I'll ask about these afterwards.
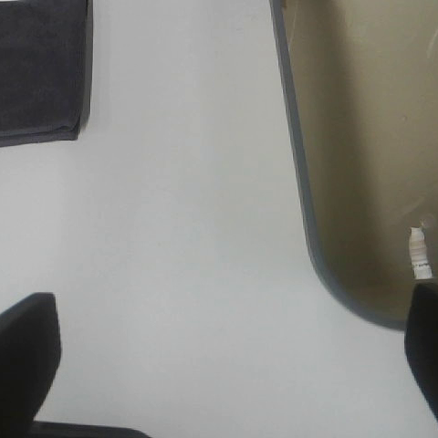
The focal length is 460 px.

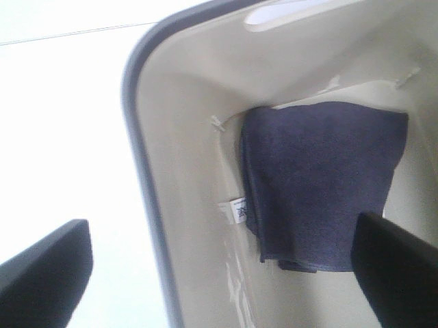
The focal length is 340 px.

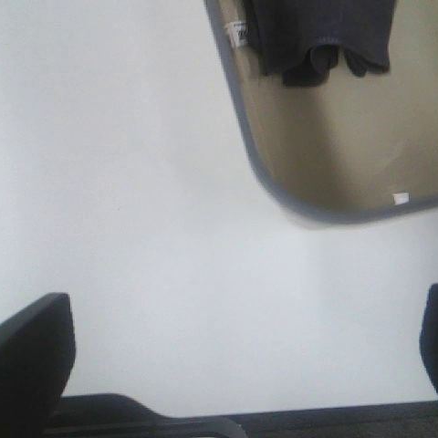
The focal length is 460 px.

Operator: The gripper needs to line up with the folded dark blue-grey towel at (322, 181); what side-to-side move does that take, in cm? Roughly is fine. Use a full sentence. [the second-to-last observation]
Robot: The sideways correction needed to align the end effector with the folded dark blue-grey towel at (322, 181) is 10cm right.
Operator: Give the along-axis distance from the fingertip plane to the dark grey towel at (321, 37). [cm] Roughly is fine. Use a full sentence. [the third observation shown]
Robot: The approach depth from the fingertips to the dark grey towel at (321, 37) is about 31cm.
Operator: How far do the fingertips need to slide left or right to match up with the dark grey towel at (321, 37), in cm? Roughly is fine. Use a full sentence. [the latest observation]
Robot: Taken left-right from the claw, the dark grey towel at (321, 37) is located 7cm right.
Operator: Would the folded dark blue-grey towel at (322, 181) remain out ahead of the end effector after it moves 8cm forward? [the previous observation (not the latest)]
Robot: Yep.
